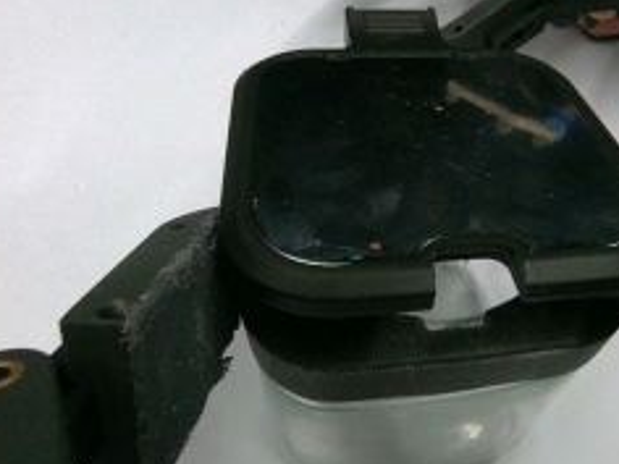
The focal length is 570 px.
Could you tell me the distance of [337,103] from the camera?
0.345ft

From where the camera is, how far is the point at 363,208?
85 mm

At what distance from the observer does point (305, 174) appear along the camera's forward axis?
91 mm

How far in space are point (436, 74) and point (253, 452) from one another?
118 mm

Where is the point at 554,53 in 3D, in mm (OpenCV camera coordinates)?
(123, -90, 267)

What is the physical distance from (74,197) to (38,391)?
17.3cm

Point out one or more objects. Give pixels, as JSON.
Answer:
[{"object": "clear container", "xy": [405, 415]}]

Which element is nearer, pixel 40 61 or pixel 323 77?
pixel 323 77

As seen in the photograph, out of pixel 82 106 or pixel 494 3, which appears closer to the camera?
pixel 494 3

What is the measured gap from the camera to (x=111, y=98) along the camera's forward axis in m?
0.258

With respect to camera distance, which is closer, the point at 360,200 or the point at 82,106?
the point at 360,200

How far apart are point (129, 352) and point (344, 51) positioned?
85 millimetres

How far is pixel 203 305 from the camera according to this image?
0.282 ft

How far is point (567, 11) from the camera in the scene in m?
0.185

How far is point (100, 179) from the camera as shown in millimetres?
231

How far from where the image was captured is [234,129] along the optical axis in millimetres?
101

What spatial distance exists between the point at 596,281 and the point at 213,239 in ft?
0.187

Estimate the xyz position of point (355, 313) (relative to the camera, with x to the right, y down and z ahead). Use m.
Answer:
(0.007, 0.011, 0.079)
